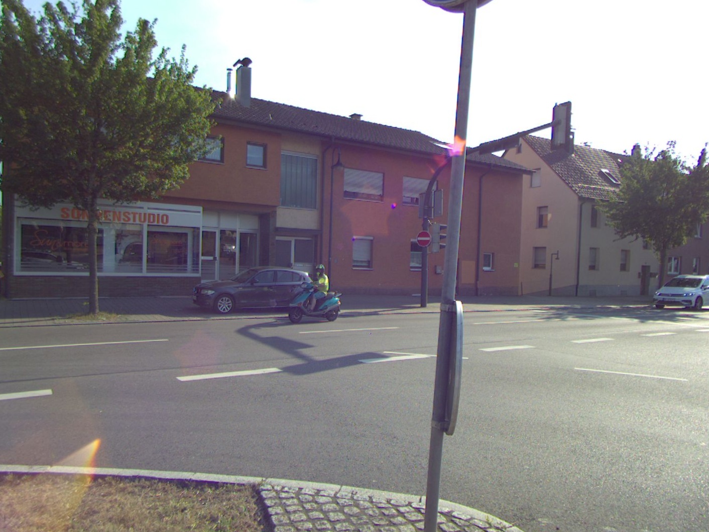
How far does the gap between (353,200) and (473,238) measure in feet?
27.1

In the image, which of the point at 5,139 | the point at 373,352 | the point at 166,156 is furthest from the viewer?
the point at 166,156

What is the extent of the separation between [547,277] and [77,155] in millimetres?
29191

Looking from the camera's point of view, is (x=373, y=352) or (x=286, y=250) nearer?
(x=373, y=352)

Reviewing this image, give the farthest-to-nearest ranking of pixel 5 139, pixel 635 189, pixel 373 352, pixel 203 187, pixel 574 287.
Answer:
pixel 574 287, pixel 635 189, pixel 203 187, pixel 5 139, pixel 373 352

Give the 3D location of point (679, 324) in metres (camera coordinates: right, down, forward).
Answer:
(9.34, 1.64, 15.27)

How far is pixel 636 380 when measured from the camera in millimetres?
7215

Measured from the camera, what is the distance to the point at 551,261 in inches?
1323

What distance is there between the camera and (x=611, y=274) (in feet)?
114

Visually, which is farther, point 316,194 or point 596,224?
point 596,224

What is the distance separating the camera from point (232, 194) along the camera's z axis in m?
19.5

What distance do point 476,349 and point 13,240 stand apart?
1525 cm

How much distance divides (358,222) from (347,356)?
618 inches

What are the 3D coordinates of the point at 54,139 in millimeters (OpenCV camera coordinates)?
(-8022, -3245, 12582)

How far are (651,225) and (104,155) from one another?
2867 cm

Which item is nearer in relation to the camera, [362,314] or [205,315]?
[205,315]

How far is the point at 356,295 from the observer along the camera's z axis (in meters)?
21.4

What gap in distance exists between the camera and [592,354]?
370 inches

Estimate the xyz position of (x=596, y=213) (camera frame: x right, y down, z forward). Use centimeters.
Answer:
(1555, -324, 3371)

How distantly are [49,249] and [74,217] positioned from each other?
1376mm

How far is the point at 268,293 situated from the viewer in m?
15.7

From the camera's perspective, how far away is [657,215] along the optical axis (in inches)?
1153

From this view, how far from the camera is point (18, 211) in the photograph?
1554 centimetres
